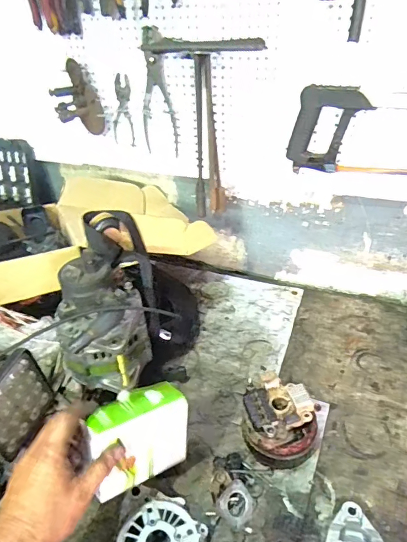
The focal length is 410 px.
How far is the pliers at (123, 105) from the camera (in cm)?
86.9
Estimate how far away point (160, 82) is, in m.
0.793
